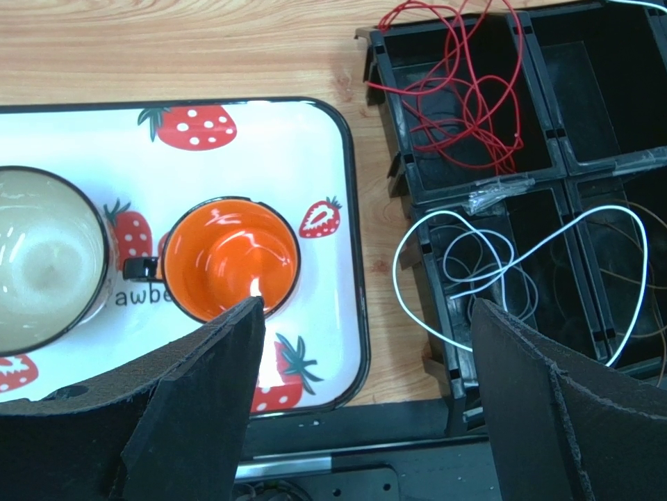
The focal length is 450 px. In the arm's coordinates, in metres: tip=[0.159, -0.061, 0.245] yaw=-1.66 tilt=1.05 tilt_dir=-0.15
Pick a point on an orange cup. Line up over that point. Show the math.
Orange cup: at (229, 255)
Going straight down, the gripper lands at: (340, 323)
Gap right in the image: about -0.092 m
Gap up in the image: about 0.053 m
Image right, in the arm's axes = (cos(yaw), sin(yaw)) = (cos(-1.66), sin(-1.66)) = (-0.089, -0.996)
Image up, in the arm's axes = (-sin(yaw), cos(yaw)) = (0.996, -0.089)
Move = gap right * image right + gap up * image up = -0.092 * (-0.089, -0.996) + 0.053 * (0.996, -0.089) = (0.061, 0.087) m
Goal = tip + move = (0.159, -0.061) + (0.061, 0.087) = (0.220, 0.026) m
Length of the move = sqrt(0.061^2 + 0.087^2) = 0.106 m
Lined up already (within 0.02 m)? 0.106 >= 0.02, so no
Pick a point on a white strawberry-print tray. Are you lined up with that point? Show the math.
White strawberry-print tray: at (274, 157)
Going straight down, the gripper lands at: (340, 323)
Gap right in the image: about -0.061 m
Gap up in the image: about 0.143 m
Image right, in the arm's axes = (cos(yaw), sin(yaw)) = (cos(-1.66), sin(-1.66)) = (-0.089, -0.996)
Image up, in the arm's axes = (-sin(yaw), cos(yaw)) = (0.996, -0.089)
Move = gap right * image right + gap up * image up = -0.061 * (-0.089, -0.996) + 0.143 * (0.996, -0.089) = (0.148, 0.048) m
Goal = tip + move = (0.159, -0.061) + (0.148, 0.048) = (0.307, -0.013) m
Length of the move = sqrt(0.148^2 + 0.048^2) = 0.156 m
Lined up (within 0.02 m)? 0.156 >= 0.02, so no
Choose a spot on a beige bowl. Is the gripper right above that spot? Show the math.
Beige bowl: at (12, 261)
Going straight down, the gripper lands at: (340, 323)
Gap right in the image: about -0.253 m
Gap up in the image: about 0.043 m
Image right, in the arm's axes = (cos(yaw), sin(yaw)) = (cos(-1.66), sin(-1.66)) = (-0.089, -0.996)
Image up, in the arm's axes = (-sin(yaw), cos(yaw)) = (0.996, -0.089)
Move = gap right * image right + gap up * image up = -0.253 * (-0.089, -0.996) + 0.043 * (0.996, -0.089) = (0.065, 0.248) m
Goal = tip + move = (0.159, -0.061) + (0.065, 0.248) = (0.224, 0.187) m
Length of the move = sqrt(0.065^2 + 0.248^2) = 0.256 m
Lined up (within 0.02 m)? 0.256 >= 0.02, so no
